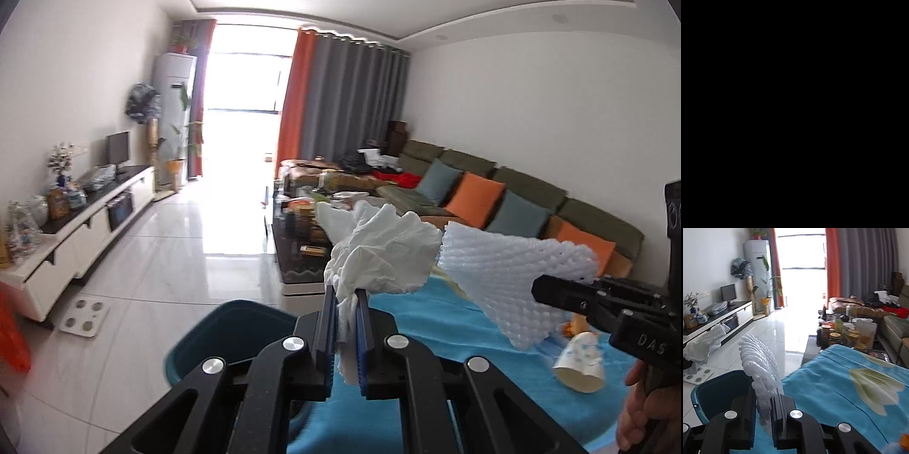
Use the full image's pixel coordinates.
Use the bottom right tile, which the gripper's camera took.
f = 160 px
front-most of the teal bin located at (719,394), the blue tablecloth located at (850,399) ... the blue tablecloth
camera range gap the surface at (874,246) over the surface at (716,393) ... 2.573 m
the surface at (892,398) rearward offset from the surface at (699,429) ... 0.244 m
camera depth of the surface at (694,302) ... 1.854 m
line length the teal bin located at (719,394) to the surface at (892,398) ... 0.495 m
camera-nearest of the surface at (809,374) and the surface at (847,343) ... the surface at (809,374)
